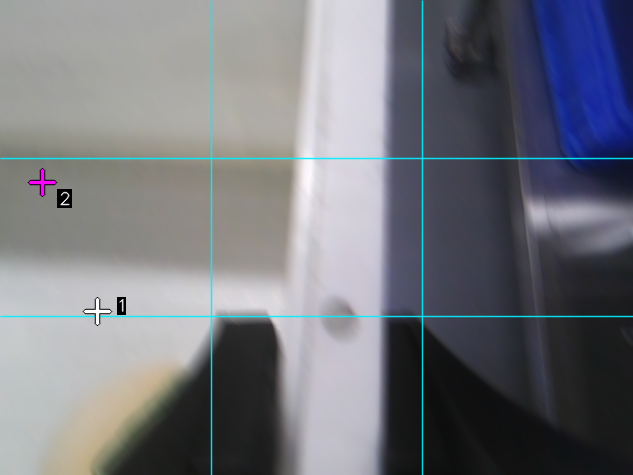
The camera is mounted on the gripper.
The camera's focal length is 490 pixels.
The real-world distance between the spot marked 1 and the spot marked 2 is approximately 4 inches.
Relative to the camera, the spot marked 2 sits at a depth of 14 inches.
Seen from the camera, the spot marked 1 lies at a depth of 12 inches.
